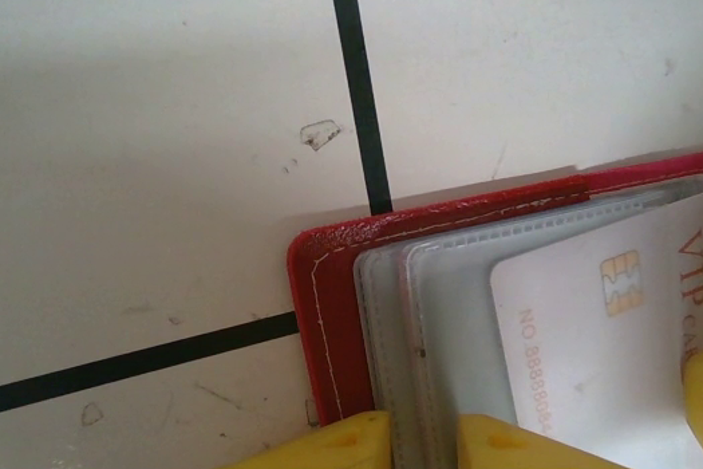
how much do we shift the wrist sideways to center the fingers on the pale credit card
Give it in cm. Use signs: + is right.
+3.4
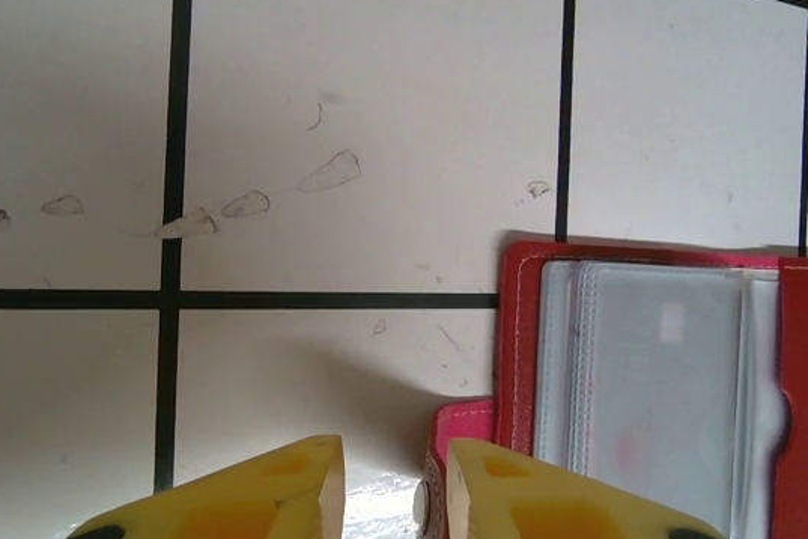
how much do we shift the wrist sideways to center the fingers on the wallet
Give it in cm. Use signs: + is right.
+8.8
